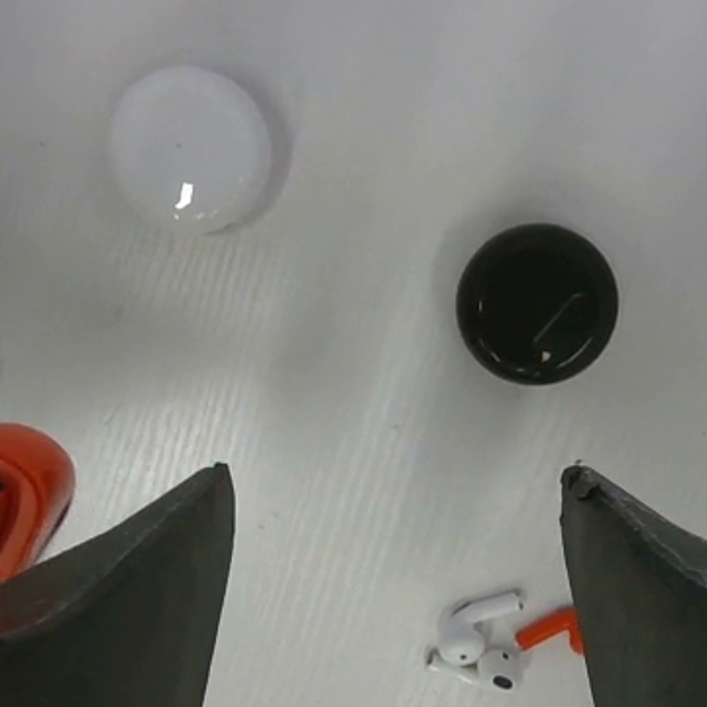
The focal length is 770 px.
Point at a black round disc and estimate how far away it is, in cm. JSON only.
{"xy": [539, 299], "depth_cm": 22.7}
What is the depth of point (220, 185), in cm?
22.7
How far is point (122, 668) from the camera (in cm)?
9.1
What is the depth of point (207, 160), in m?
0.226
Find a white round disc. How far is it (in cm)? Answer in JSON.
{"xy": [191, 146], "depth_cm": 22.6}
